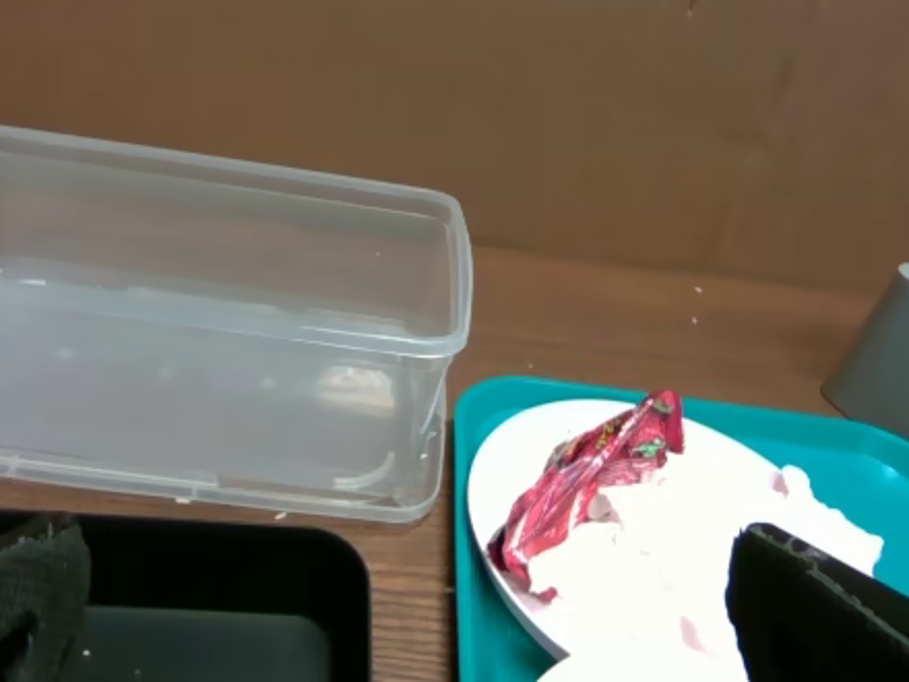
Robot, how far are your fingertips from the plate near x=513, y=455? Tell me briefly.

Something like 26.1 centimeters.

